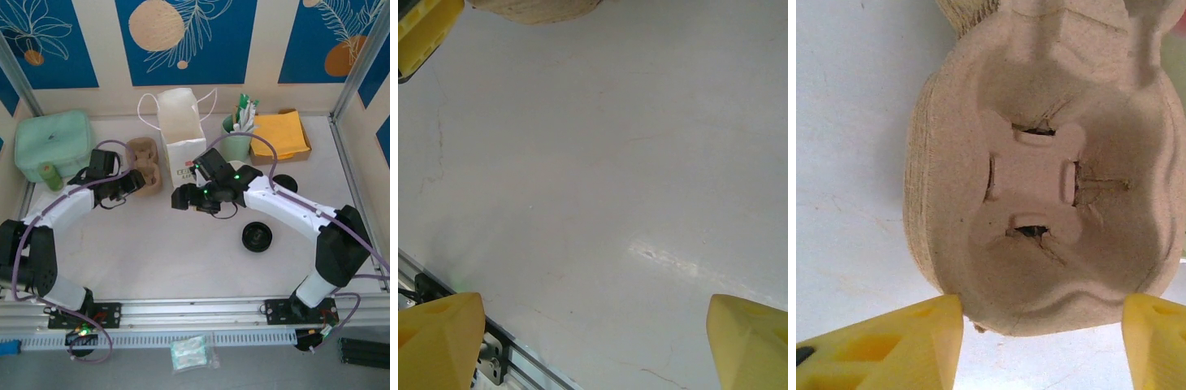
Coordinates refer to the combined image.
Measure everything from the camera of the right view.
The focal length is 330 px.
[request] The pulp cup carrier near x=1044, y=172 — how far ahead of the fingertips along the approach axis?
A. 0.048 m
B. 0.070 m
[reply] B
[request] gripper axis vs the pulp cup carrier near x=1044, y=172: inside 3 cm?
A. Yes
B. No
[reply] A
